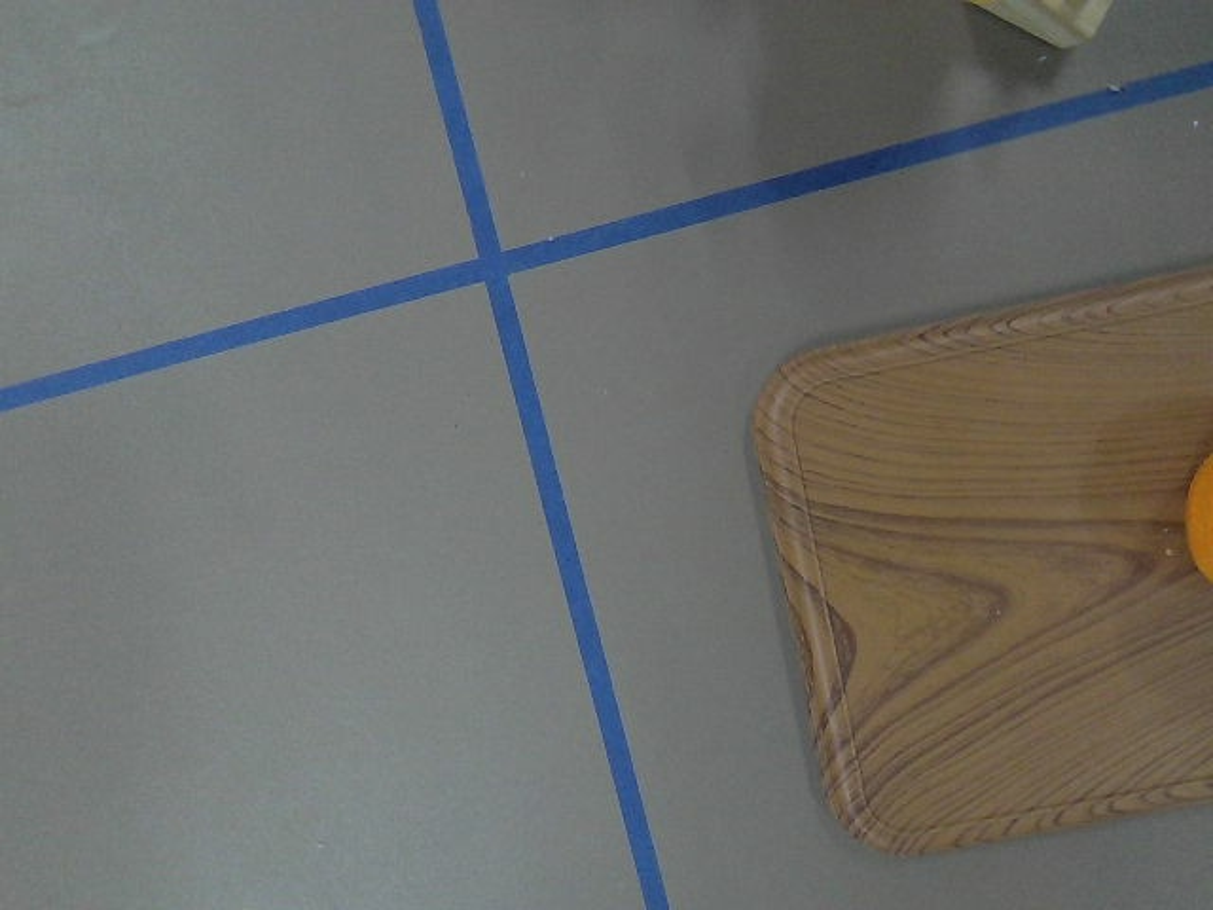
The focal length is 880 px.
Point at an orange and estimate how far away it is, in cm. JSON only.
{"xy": [1198, 516], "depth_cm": 32.7}
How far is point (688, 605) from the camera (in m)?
0.377
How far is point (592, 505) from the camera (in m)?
0.378
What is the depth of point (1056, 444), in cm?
35.1
